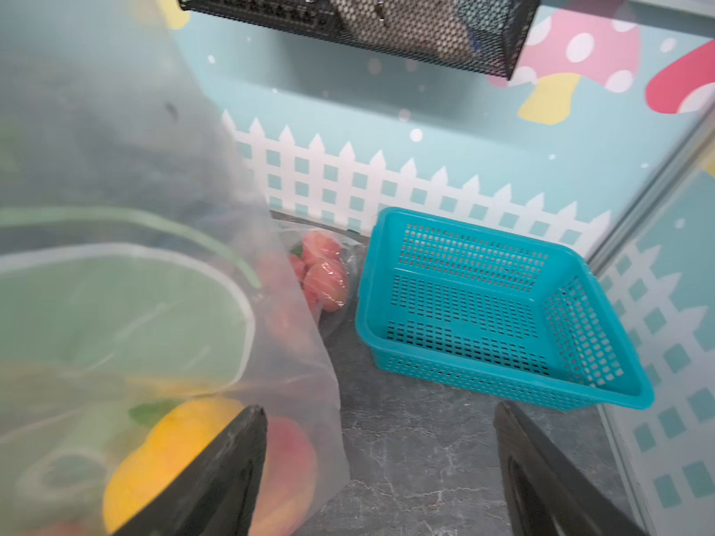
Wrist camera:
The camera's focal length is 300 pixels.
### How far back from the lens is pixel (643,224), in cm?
48.4 centimetres

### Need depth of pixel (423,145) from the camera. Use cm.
53.0 centimetres

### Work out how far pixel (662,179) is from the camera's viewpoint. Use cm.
44.3 centimetres

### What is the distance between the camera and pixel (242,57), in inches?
20.4 inches

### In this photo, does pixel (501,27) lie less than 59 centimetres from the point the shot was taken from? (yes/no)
Yes

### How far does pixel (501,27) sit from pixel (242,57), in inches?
16.9 inches

